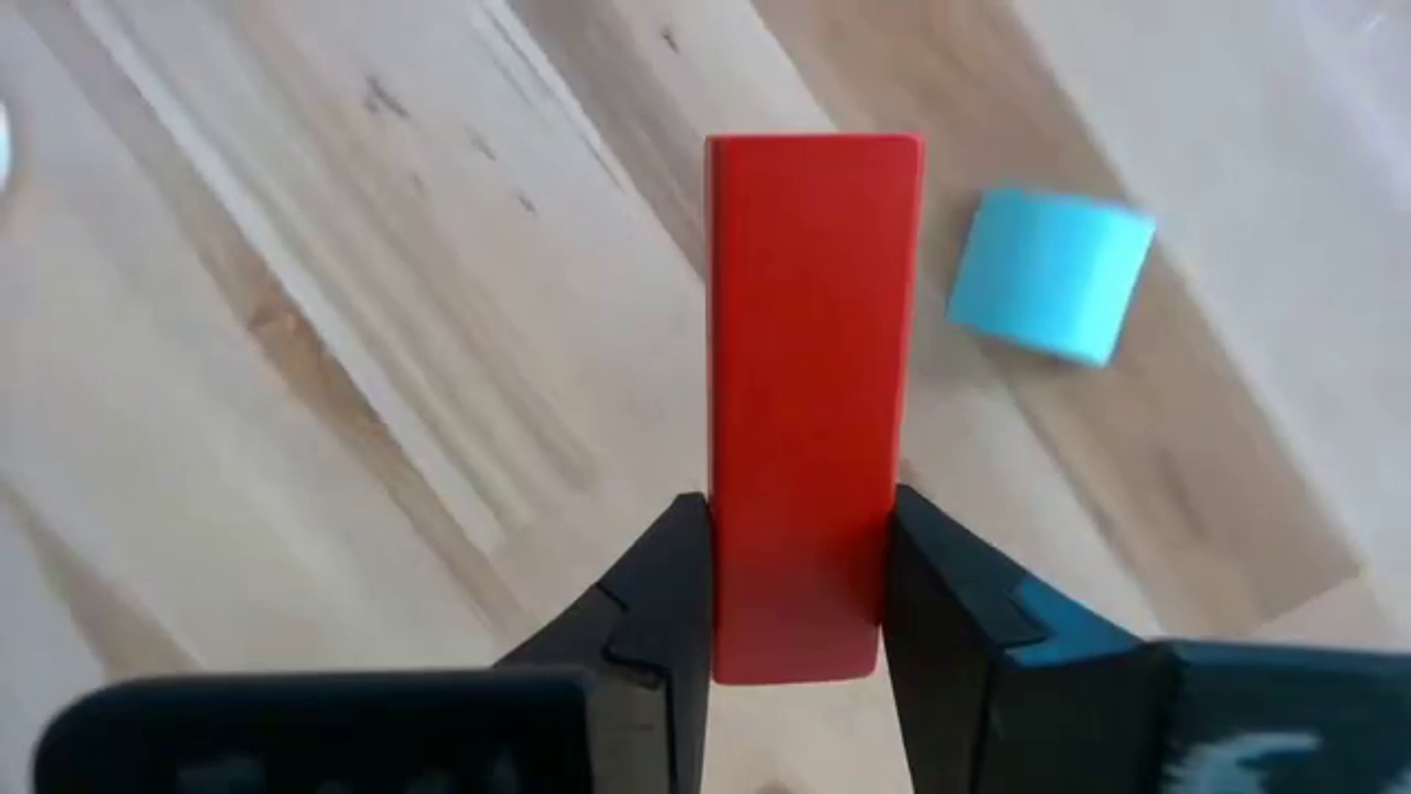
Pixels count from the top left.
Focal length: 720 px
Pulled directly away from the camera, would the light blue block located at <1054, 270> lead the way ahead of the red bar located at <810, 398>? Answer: yes
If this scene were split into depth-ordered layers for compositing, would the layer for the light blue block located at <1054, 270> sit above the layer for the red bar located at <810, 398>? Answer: no
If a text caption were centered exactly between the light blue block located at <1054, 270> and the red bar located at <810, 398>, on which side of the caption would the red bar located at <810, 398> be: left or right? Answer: left
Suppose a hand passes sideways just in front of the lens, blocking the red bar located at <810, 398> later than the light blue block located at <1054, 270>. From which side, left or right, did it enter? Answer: right
